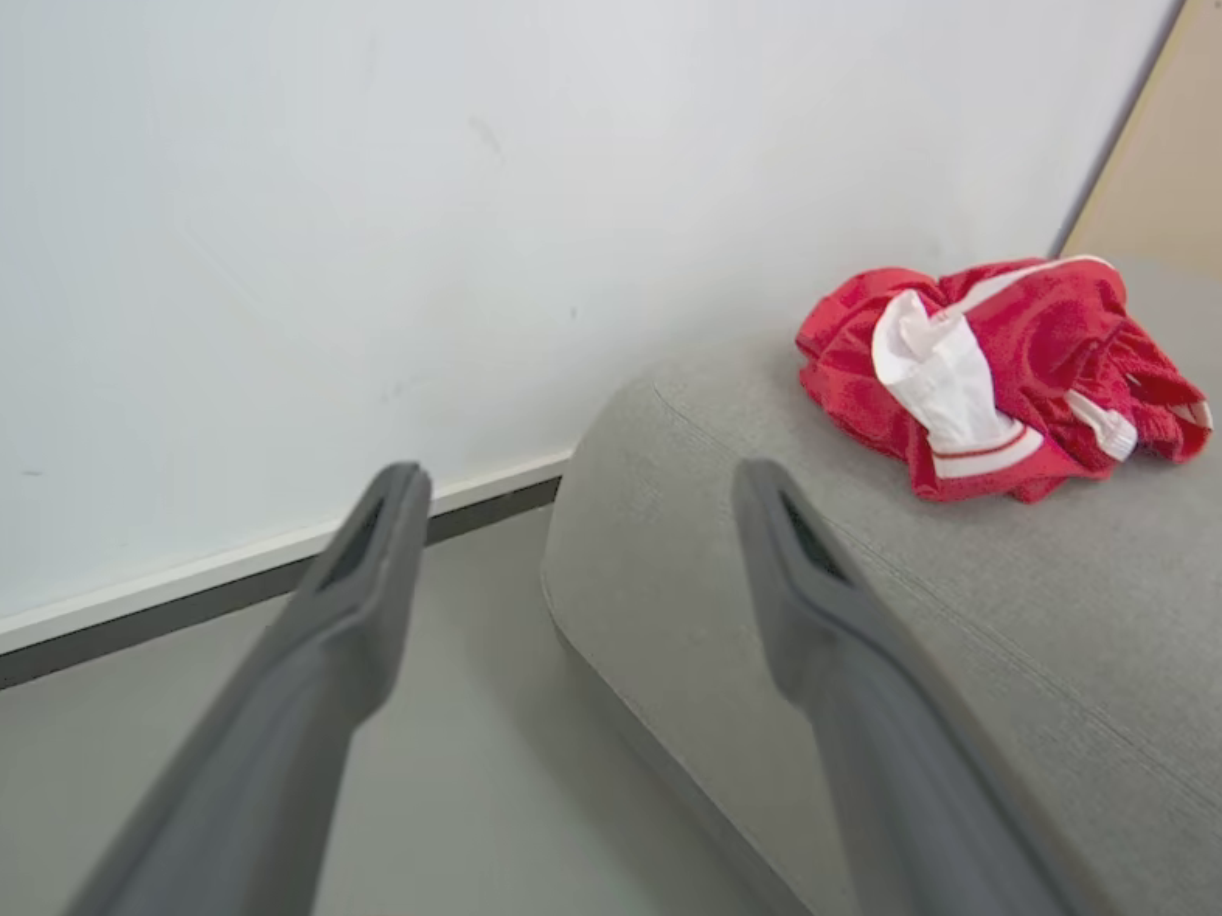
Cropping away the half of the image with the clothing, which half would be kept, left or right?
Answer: Left.
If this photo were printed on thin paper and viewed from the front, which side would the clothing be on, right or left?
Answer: Right.
